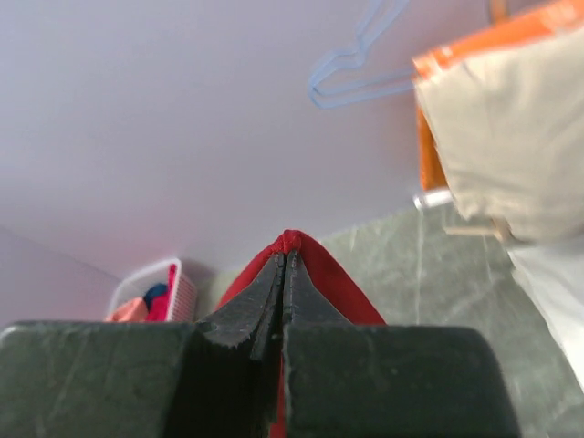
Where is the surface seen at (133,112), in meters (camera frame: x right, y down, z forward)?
(-0.259, -0.163, 0.557)

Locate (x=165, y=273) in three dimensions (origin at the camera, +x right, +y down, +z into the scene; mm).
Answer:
(-351, 147, 940)

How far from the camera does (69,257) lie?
35.89 inches

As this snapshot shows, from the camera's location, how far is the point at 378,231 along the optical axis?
2.482 ft

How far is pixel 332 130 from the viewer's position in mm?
587

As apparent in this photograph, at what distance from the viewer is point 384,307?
0.660 m

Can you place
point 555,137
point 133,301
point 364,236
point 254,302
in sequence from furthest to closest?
point 133,301
point 364,236
point 555,137
point 254,302

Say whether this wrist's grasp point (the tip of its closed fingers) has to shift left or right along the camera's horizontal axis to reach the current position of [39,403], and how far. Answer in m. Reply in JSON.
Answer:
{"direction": "left", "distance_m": 0.017}

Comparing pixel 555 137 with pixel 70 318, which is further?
pixel 70 318

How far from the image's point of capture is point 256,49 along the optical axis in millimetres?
476

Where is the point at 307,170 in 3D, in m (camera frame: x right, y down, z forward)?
(0.014, -0.087, 0.662)

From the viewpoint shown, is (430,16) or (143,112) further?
(143,112)

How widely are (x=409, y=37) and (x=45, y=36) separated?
46.6 centimetres

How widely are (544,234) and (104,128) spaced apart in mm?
671

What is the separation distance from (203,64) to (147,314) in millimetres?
717

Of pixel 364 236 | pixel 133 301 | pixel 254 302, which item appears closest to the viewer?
pixel 254 302

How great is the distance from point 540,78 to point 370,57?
8.14 inches

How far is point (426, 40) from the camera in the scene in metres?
0.458

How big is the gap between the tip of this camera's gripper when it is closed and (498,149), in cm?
35.4

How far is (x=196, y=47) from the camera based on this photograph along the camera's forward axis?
0.472 m

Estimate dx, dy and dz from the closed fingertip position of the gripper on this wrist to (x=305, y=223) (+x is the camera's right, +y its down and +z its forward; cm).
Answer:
(1.8, -0.6, 64.3)

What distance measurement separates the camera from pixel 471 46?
1.302 ft

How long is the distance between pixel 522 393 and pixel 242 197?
0.559 metres

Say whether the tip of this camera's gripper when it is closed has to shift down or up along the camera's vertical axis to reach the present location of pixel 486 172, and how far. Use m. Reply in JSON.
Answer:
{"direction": "up", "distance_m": 0.071}

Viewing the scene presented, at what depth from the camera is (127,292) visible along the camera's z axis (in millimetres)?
998

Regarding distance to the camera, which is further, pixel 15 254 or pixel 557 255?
pixel 15 254

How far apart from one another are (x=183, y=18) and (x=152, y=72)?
9.8 centimetres
